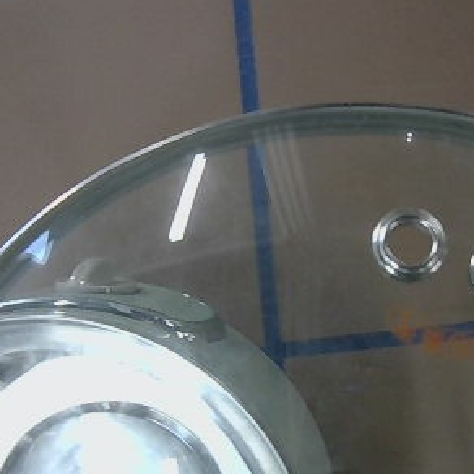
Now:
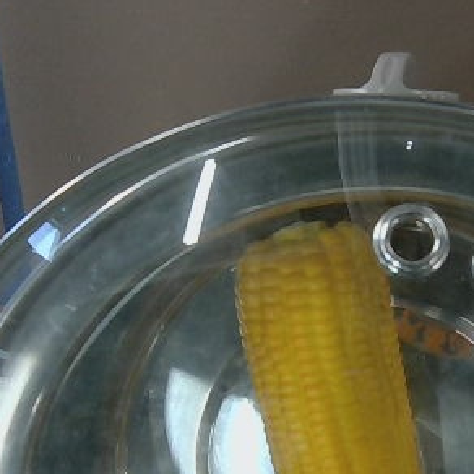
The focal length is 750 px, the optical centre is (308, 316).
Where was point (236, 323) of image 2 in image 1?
hidden
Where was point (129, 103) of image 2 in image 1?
out of view
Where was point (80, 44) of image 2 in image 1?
out of view
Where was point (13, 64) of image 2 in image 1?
out of view
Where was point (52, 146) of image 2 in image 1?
out of view
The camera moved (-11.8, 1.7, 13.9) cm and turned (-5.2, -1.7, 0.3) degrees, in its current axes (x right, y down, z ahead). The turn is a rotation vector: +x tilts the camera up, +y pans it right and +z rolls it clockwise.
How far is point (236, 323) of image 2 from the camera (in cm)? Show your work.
Same point in image 1: hidden, so can't triangulate
Depth by eye ~ 26.3 cm
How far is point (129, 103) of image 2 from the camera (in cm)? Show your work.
Same point in image 1: out of view, so can't triangulate
Depth by eye ~ 31.8 cm
